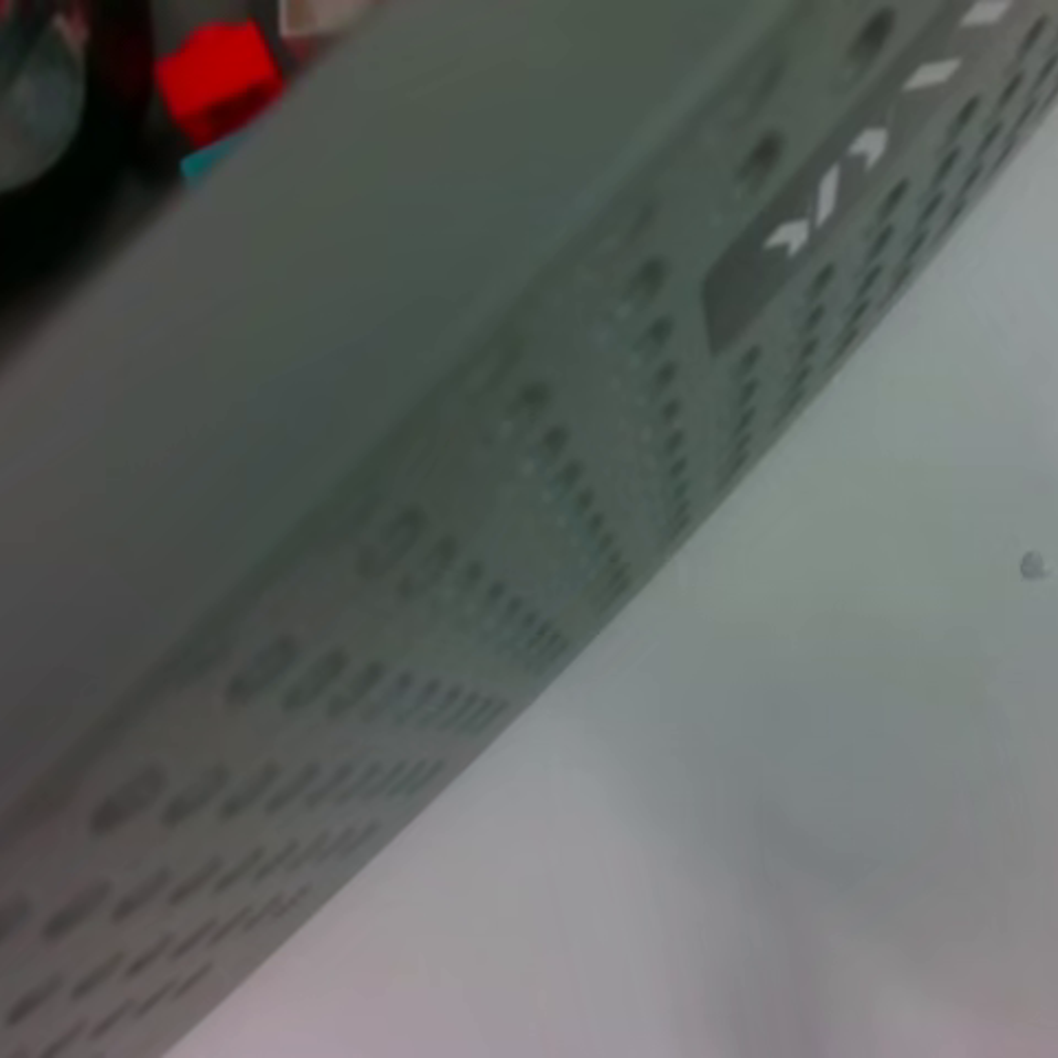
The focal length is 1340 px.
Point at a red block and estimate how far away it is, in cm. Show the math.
Position in the image: (221, 78)
Edge pixels: (168, 105), (268, 55)
Span in pixels = sqrt((268 - 168)^2 + (105 - 55)^2) = 112 px
Real span ≈ 1.6 cm
Distance from the camera = focal length * real span / span in pixels = 1340 * 1.6 / 112 = 19.1 cm
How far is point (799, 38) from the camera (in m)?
0.07
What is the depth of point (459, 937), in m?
0.19
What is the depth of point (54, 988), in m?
0.10
